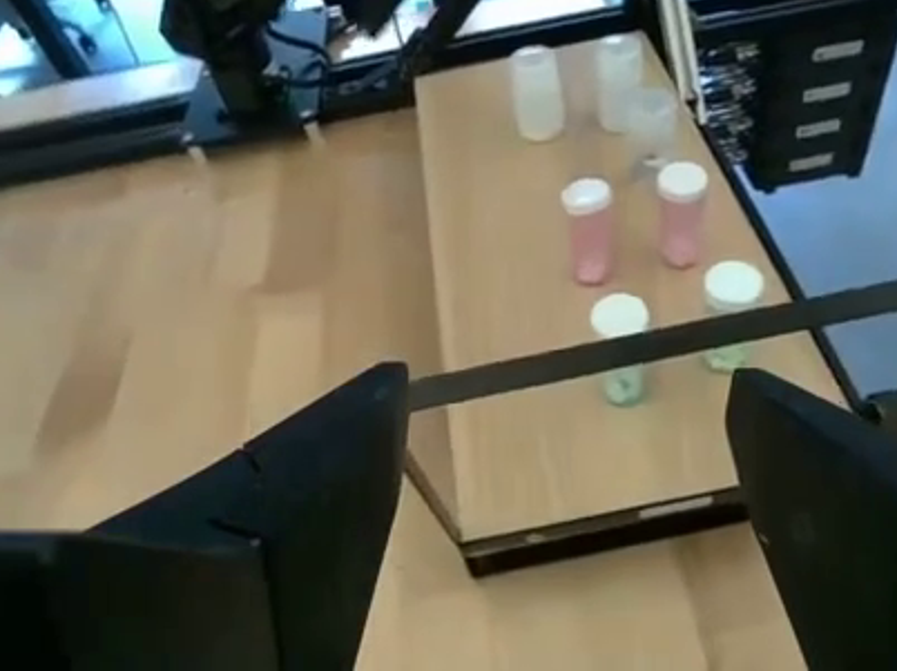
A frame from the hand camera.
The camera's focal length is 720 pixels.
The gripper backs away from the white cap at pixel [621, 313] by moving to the left.
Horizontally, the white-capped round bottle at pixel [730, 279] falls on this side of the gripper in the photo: right
